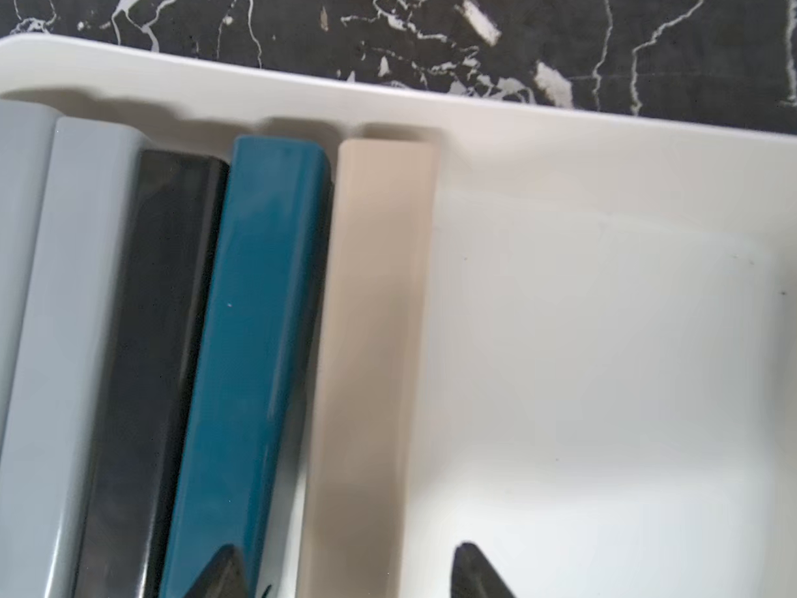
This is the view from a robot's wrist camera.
To get to the spot where the teal pliers @ (x=258, y=360) is, the black pliers @ (x=148, y=394) should go, by the camera's axes, 3.0 cm to the right, 0.9 cm up and 0.4 cm back.
Horizontal move in the image needed to bring the teal pliers @ (x=258, y=360) to the storage box @ (x=758, y=394): right.
To get the black pliers @ (x=148, y=394) to the position of the beige pliers @ (x=365, y=360), move it in camera terms 5.8 cm to the right, 0.9 cm up and 0.8 cm back.
